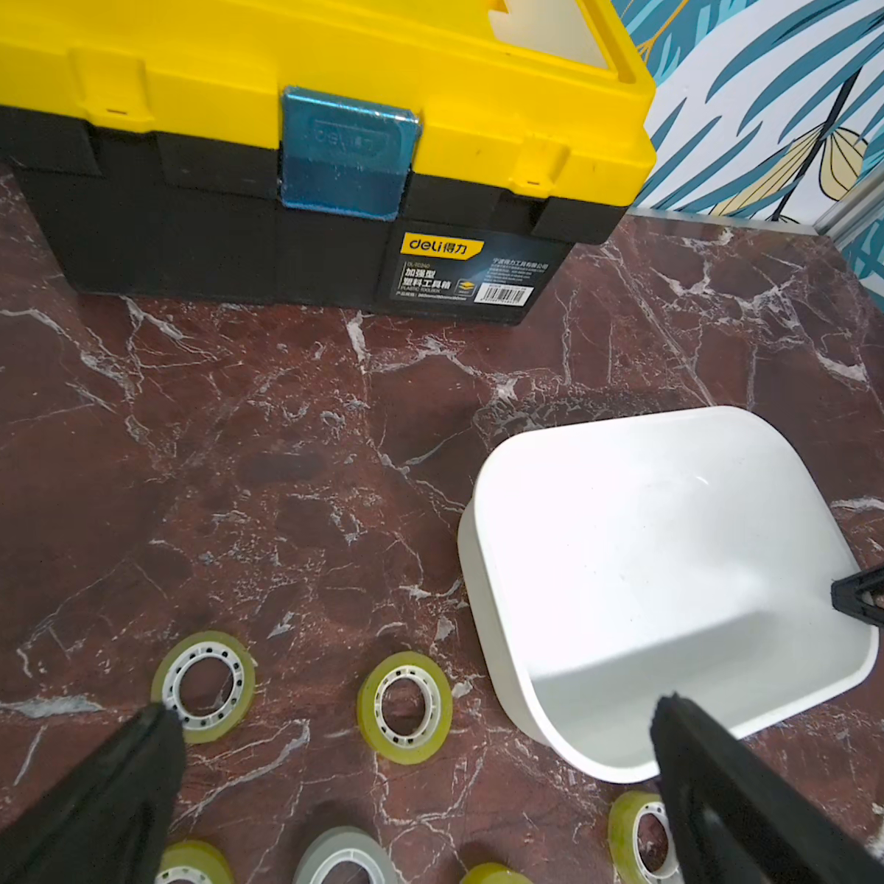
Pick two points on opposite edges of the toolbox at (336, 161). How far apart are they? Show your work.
Real span ≈ 33.0 cm
Endpoints: (6, 161), (654, 161)
Span in the image = 654 - 6 = 648 px
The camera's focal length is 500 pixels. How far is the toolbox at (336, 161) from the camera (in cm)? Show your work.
Depth = focal length · real span / span in the image = 500 · 33.0 / 648 = 25.5 cm
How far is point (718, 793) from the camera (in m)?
0.076
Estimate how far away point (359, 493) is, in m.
0.317
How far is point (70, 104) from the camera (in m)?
0.213
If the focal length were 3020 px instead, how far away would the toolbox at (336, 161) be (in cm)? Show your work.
Depth = focal length · real span / span in the image = 3020 · 33.0 / 648 = 153.8 cm
